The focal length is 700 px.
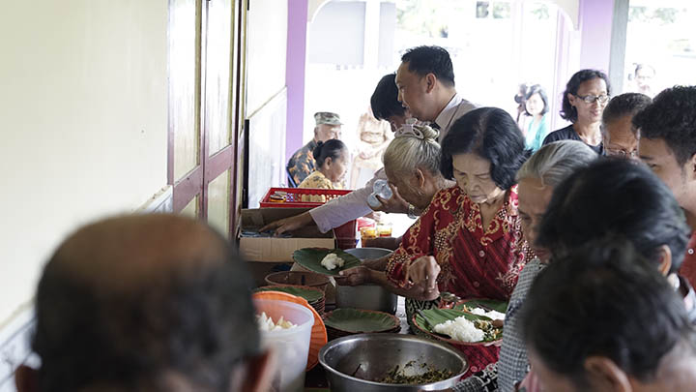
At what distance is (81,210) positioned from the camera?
1.18m

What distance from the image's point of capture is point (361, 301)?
234 cm

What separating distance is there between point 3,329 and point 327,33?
10.3 m

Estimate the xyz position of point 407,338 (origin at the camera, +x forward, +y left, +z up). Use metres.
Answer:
(1.79, -0.15, -0.36)

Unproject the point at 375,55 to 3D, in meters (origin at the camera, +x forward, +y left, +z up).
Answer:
(10.94, -0.43, 2.19)

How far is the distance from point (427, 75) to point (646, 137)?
1.35m

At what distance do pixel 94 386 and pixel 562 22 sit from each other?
11.2m

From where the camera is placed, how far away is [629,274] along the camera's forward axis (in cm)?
75

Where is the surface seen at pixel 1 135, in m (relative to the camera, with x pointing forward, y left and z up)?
(0.85, 0.42, 0.07)

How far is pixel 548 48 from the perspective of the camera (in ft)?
36.6

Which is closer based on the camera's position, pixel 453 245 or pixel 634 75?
pixel 453 245

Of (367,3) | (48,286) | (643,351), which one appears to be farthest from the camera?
(367,3)

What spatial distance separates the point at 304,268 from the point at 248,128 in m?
1.67

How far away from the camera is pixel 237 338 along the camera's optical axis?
464 millimetres

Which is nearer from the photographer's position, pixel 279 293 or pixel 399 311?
pixel 279 293

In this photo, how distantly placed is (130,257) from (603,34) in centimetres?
897

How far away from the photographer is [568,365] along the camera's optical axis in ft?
2.36

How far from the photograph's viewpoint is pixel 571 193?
1027 mm

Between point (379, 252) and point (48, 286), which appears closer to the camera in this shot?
point (48, 286)

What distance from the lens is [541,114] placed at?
26.9 feet

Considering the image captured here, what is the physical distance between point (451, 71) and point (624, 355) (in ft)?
8.05

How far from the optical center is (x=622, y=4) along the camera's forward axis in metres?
8.51

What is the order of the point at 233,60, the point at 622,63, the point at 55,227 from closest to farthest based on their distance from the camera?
the point at 55,227, the point at 233,60, the point at 622,63
